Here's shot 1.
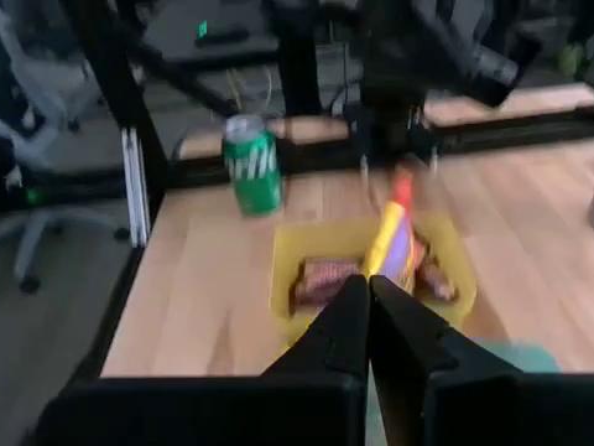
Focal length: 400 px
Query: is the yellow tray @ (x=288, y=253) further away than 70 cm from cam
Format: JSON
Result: {"result": false}
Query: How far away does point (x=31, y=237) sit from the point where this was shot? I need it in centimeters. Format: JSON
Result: {"result_cm": 182}
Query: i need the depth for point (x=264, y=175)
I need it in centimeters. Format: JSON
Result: {"result_cm": 51}
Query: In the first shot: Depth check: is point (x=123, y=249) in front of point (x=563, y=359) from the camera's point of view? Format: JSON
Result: {"result": false}
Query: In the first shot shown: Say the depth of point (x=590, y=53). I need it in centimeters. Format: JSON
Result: {"result_cm": 261}
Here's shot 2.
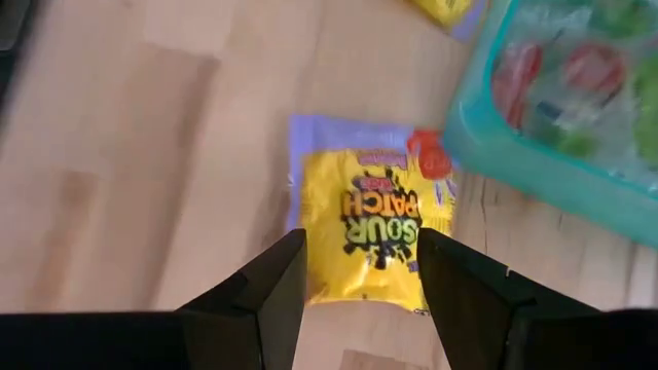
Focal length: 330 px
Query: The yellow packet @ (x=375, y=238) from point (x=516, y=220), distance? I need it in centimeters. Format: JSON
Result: {"result_cm": 7}
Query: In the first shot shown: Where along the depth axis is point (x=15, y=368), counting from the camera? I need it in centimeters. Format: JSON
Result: {"result_cm": 145}
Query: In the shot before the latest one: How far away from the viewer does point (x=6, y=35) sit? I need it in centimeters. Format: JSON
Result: {"result_cm": 163}
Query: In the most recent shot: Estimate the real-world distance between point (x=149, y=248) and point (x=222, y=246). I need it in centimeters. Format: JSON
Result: {"result_cm": 3}
